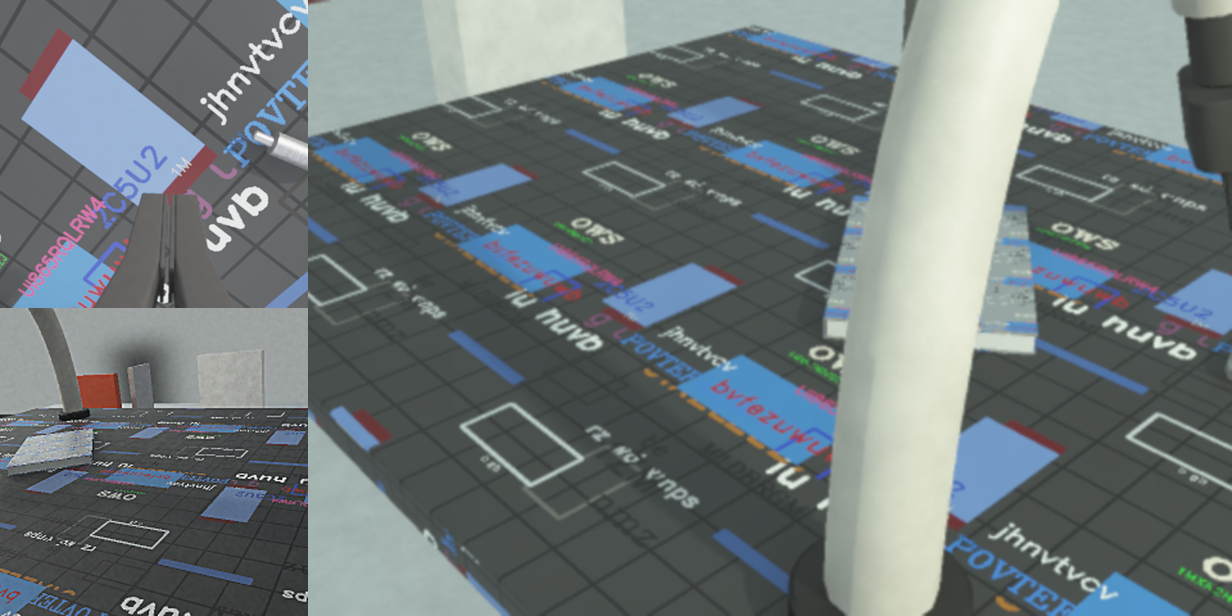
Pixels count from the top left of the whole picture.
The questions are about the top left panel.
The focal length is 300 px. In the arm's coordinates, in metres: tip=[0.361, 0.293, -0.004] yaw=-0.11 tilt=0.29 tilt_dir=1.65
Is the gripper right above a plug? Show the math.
Plug: pixel (294, 151)
Going straight down, the gripper lands at: (179, 143)
Gap right in the picture ≈ 0.057 m
Gap up in the picture ≈ 0.003 m
Picture right, in the arm's axes = (cos(yaw), sin(yaw)) = (cos(-0.11), sin(-0.11)) = (0.994, -0.110)
Picture up, in the arm's axes = (-sin(yaw), cos(yaw)) = (0.110, 0.994)
Move = gap right × picture right + gap up × picture up = 0.057 × (0.994, -0.110) + 0.003 × (0.110, 0.994) = (0.057, -0.003) m
New position = tip + move = (0.361, 0.293) + (0.057, -0.003) = (0.418, 0.290) m
Distance to move = √(0.057² + (-0.003)²) = 0.057 m
Lined up (within 0.02 m)? 0.057 ≥ 0.02, so no
